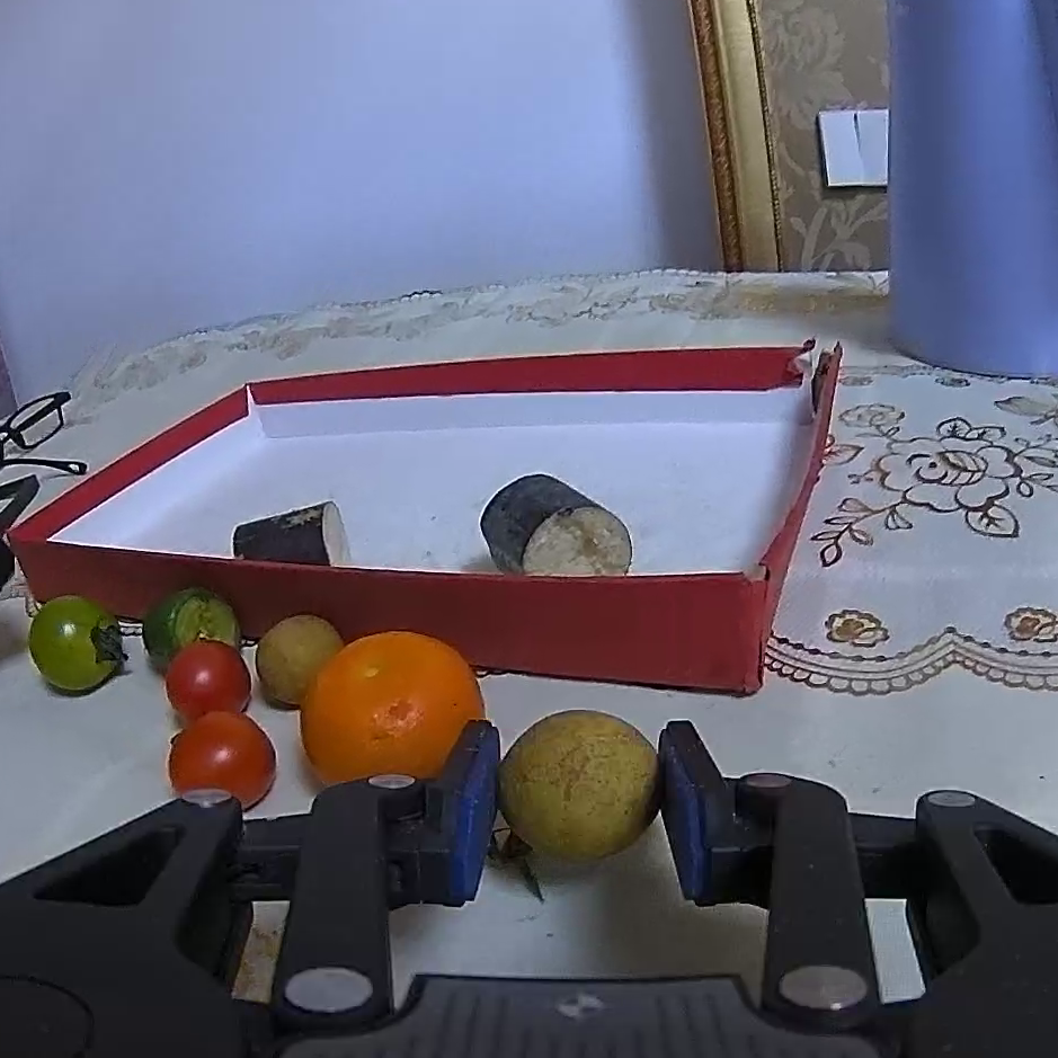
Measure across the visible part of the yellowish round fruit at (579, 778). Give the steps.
Actual size ≈ 2.4 cm
Opposite edges: (579, 710), (579, 864)
Apparent size = 864 - 710 = 154 px
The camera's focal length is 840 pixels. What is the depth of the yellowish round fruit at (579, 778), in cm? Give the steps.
Distance from the camera = focal length × actual size / apparent size = 840 × 2.4 / 154 = 13.1 cm
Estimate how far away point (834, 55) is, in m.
0.81
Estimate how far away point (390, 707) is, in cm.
18.1
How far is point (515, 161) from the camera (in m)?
1.00
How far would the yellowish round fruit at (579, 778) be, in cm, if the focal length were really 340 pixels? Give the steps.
Distance from the camera = focal length × actual size / apparent size = 340 × 2.4 / 154 = 5.3 cm
